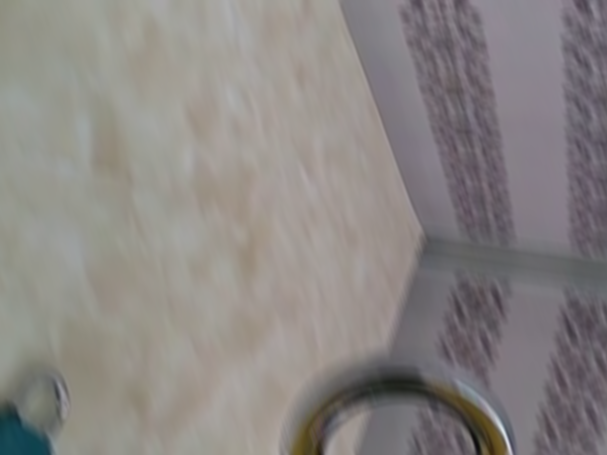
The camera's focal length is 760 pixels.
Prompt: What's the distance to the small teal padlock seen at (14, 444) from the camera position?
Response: 34.0 centimeters

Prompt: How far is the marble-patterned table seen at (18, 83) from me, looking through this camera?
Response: 33.6 centimeters

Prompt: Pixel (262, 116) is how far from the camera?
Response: 52.2 centimeters

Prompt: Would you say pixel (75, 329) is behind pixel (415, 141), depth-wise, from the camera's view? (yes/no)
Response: no

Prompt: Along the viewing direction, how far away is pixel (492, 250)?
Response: 89.5 centimeters

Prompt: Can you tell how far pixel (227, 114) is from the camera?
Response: 48.2 centimeters

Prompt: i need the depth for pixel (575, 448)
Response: 76.9 centimeters

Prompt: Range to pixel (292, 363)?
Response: 61.4 centimeters

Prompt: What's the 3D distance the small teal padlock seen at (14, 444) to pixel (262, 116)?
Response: 26.8 centimeters

